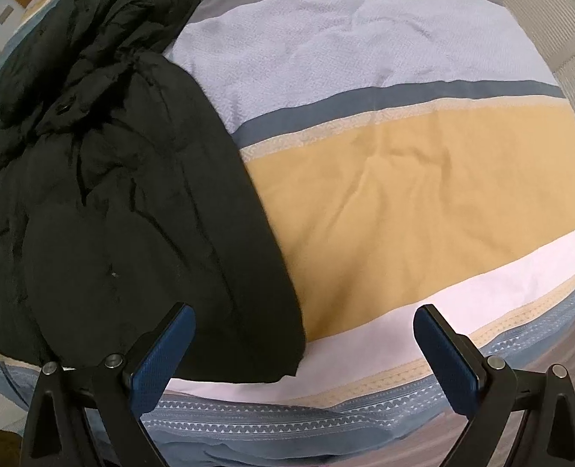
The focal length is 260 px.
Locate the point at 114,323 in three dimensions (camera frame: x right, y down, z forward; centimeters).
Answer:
(-15.1, 7.8, 18.2)

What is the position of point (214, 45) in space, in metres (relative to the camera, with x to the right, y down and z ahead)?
(-0.085, -0.208, 0.230)

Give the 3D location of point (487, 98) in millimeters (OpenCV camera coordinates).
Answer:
(220, -150, 198)

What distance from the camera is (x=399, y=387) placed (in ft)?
0.624

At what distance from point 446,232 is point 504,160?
4.38 inches

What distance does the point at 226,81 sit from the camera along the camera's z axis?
0.223m

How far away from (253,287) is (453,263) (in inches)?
6.81

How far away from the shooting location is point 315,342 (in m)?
0.203

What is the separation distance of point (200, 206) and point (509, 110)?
0.334 m

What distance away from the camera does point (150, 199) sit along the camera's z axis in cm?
18.4

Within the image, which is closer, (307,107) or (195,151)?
(195,151)

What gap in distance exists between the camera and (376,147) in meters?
0.209

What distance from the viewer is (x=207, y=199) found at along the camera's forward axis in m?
0.169

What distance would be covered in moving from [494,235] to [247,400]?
0.283 metres

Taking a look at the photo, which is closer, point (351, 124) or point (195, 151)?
point (195, 151)

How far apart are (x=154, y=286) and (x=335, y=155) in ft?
0.579

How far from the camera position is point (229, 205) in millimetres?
170

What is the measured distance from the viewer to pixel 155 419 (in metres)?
0.219

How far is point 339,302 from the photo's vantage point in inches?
8.05

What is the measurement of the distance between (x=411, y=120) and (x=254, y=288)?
0.654 ft
